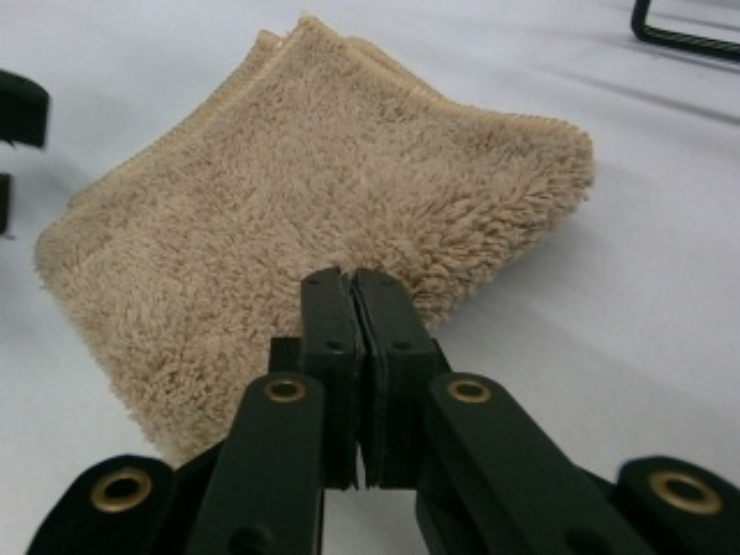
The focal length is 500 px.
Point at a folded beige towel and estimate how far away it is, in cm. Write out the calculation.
Location: (313, 195)
Edges: (110, 376), (445, 99)
Apparent size = sqrt((445 - 110)^2 + (376 - 99)^2) = 435 px
Physical size: about 12.5 cm
Distance = focal length * physical size / apparent size = 500 * 12.5 / 435 = 14.4 cm
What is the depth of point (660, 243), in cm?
13.0
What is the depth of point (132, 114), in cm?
22.2
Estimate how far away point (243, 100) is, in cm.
18.3
